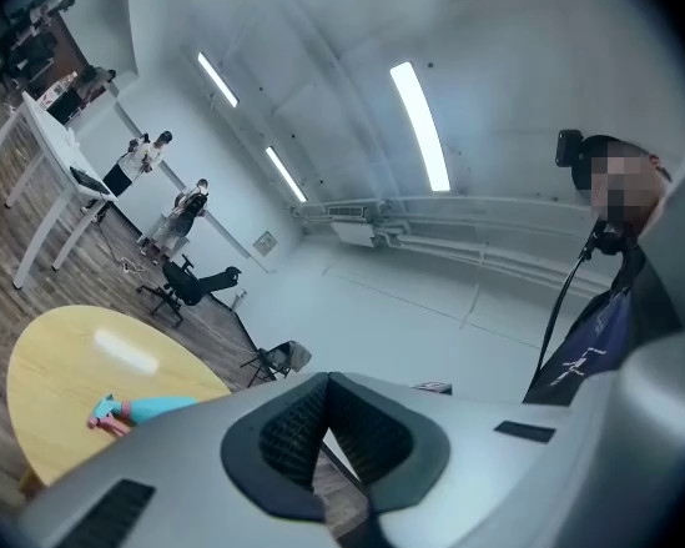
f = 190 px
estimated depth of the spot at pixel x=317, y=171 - 3657 mm
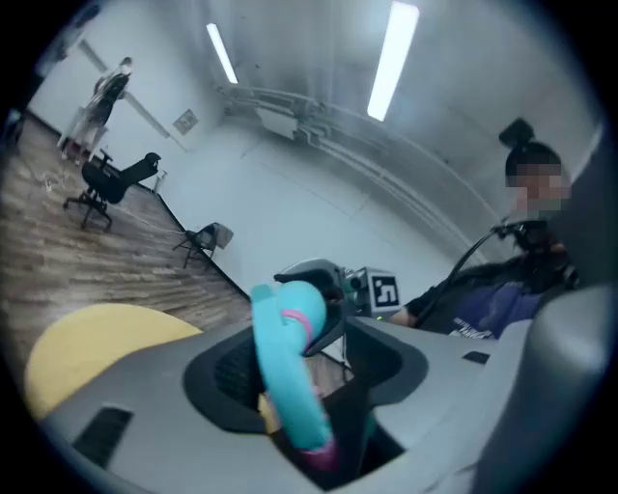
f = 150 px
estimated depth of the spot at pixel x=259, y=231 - 2551 mm
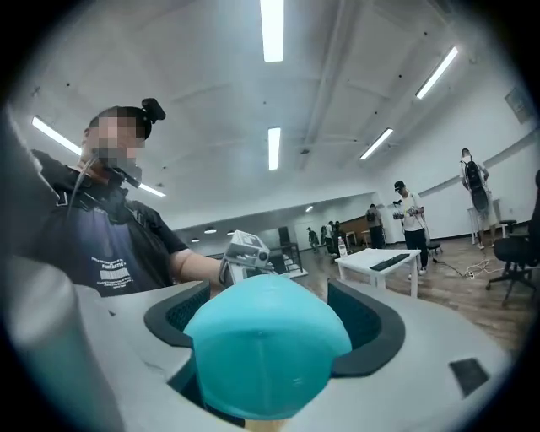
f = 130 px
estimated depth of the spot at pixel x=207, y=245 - 4880 mm
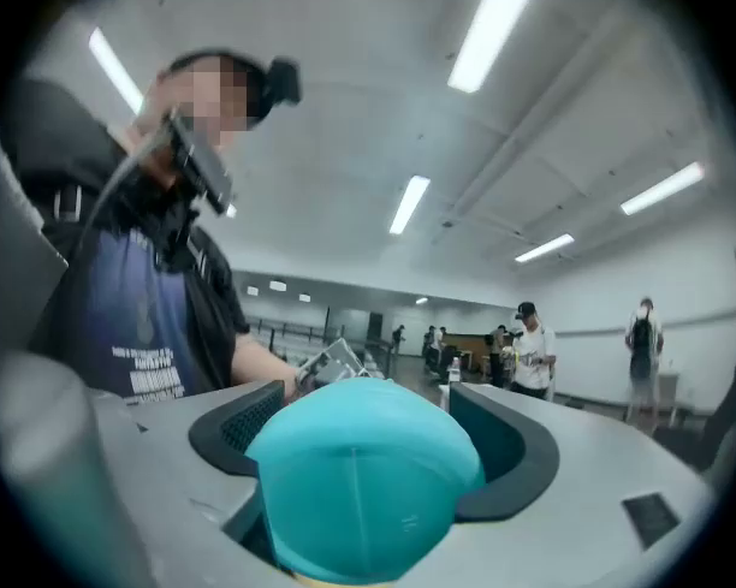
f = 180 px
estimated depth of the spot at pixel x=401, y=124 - 1814 mm
